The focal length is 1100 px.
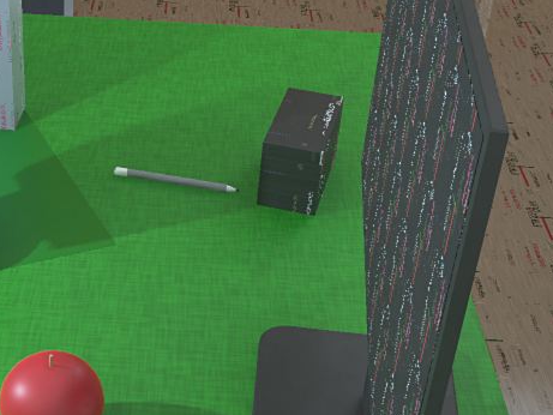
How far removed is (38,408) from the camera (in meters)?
0.803

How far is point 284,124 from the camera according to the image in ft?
3.838

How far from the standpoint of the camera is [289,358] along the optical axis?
0.958m

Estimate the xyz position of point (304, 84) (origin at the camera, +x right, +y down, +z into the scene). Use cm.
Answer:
(3.5, -15.9, 142.7)

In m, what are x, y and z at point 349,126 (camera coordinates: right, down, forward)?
(0.088, -0.098, 1.343)

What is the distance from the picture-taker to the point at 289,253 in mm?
1107

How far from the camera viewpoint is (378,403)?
28.85 inches

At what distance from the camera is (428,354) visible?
55.3cm

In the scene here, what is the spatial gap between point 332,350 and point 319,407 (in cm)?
7.4

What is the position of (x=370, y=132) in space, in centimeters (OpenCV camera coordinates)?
(8.5, -6.8, 100.8)

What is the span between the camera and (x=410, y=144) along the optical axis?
711mm

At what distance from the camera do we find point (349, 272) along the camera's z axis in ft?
3.574

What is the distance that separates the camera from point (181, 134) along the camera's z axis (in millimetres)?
1289
